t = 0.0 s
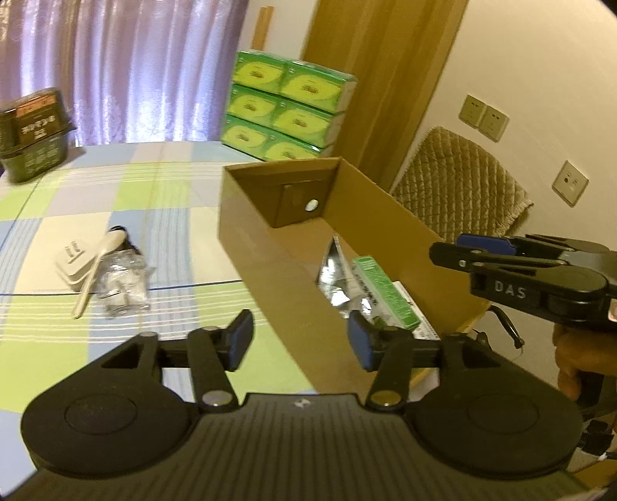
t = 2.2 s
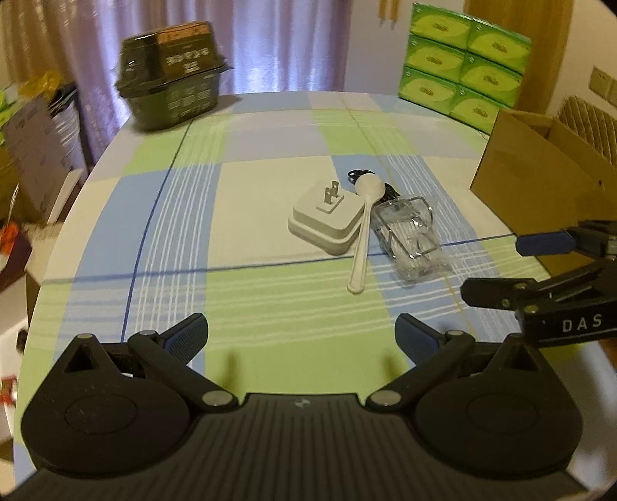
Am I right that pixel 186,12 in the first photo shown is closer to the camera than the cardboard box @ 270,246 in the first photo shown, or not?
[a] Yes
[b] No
b

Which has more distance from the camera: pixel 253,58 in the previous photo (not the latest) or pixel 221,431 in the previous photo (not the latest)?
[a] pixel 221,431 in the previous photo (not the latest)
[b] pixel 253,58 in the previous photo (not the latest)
b

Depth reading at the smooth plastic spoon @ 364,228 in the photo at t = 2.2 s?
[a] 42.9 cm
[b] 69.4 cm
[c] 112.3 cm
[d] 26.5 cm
d

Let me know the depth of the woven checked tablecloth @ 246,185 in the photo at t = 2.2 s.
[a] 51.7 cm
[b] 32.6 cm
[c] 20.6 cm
b

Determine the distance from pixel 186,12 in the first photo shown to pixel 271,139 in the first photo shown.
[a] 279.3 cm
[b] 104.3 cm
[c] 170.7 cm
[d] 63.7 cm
b

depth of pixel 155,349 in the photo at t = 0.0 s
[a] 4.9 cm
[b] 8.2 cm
b

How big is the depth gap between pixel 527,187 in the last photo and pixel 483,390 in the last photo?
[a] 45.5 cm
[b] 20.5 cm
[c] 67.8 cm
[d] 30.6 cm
b

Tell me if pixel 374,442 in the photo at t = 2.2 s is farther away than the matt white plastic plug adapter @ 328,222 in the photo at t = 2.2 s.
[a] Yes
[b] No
b

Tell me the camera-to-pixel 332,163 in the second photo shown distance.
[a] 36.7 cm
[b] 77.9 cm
a

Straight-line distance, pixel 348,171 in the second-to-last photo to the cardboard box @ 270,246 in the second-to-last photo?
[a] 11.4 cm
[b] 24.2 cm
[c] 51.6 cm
b

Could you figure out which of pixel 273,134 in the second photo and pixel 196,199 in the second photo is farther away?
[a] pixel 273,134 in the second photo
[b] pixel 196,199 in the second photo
a

